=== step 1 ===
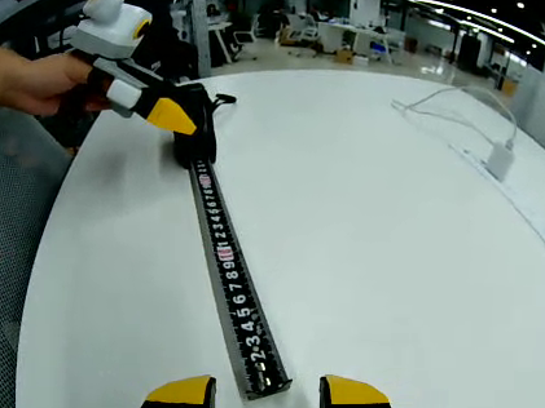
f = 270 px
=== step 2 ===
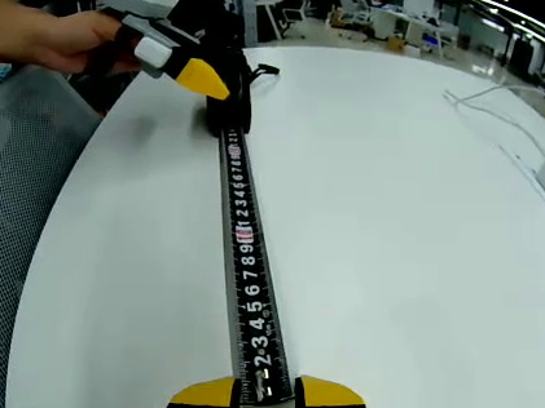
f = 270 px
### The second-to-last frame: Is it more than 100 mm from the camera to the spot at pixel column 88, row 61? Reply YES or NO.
YES.

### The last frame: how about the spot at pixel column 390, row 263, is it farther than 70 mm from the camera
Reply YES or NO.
YES.

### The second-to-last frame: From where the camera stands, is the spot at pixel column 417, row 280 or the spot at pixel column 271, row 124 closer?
the spot at pixel column 417, row 280

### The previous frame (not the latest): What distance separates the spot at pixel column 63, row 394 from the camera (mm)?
Roughly 109 mm.

